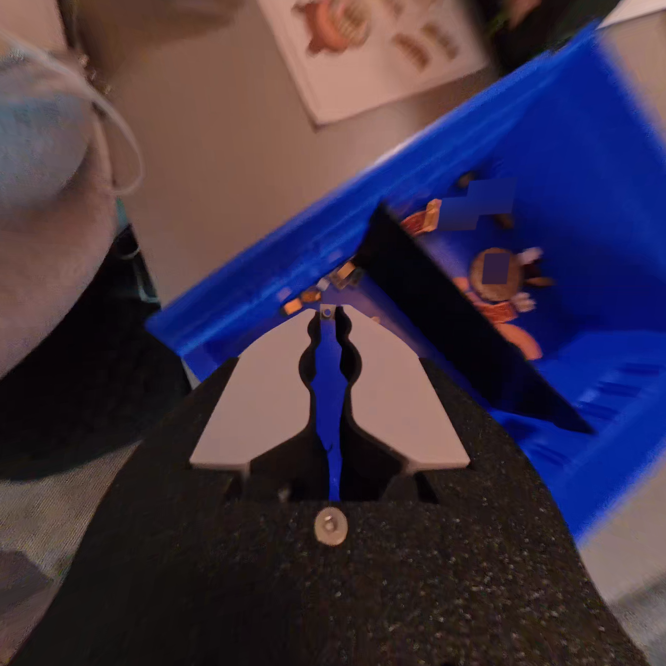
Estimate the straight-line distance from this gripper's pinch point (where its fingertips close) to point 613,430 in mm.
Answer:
191

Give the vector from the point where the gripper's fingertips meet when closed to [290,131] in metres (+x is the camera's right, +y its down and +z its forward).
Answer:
(-0.036, -0.169, 0.105)

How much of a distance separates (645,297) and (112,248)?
1.634 ft

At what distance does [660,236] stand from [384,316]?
183 millimetres

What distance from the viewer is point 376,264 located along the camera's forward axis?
0.699ft

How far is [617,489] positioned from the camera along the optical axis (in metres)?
0.147

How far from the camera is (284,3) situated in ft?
0.833

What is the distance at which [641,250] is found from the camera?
191 millimetres

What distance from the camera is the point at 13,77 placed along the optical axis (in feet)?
0.572

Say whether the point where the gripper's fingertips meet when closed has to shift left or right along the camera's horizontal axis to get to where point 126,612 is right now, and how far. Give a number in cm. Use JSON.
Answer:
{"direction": "left", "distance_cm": 2.8}

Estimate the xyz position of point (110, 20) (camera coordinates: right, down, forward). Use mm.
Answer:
(-191, -268, 240)

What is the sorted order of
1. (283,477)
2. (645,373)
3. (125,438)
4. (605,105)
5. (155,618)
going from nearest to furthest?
1. (155,618)
2. (283,477)
3. (605,105)
4. (645,373)
5. (125,438)

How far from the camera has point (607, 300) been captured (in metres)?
0.227

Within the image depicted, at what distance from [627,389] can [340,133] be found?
297 millimetres

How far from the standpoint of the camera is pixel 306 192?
24.7 cm

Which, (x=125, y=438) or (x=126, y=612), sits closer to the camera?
(x=126, y=612)

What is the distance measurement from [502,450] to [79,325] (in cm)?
30.6

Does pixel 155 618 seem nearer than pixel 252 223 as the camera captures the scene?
Yes

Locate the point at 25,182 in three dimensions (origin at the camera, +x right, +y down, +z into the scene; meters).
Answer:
(-0.224, -0.110, 0.204)

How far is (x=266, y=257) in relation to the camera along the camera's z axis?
13.5 cm

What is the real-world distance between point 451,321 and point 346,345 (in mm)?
124

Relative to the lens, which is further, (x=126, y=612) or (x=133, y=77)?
(x=133, y=77)

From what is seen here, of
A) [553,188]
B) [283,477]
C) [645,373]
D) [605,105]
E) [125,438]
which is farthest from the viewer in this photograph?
[125,438]

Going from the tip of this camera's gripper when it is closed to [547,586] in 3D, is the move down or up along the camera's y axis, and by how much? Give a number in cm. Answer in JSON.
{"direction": "down", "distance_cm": 4.9}

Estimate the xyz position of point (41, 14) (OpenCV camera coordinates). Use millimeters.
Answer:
(-211, -231, 203)

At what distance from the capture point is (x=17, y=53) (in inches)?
6.75

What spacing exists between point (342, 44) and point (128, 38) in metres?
0.186
